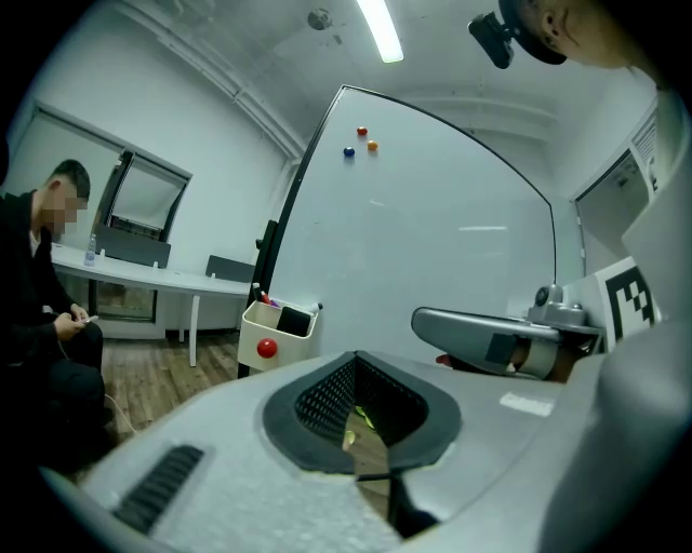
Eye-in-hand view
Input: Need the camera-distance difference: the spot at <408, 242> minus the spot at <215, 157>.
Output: approximately -90.7 cm
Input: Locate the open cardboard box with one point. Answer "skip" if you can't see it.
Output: skip
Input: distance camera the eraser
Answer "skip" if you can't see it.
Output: approximately 25.5 cm
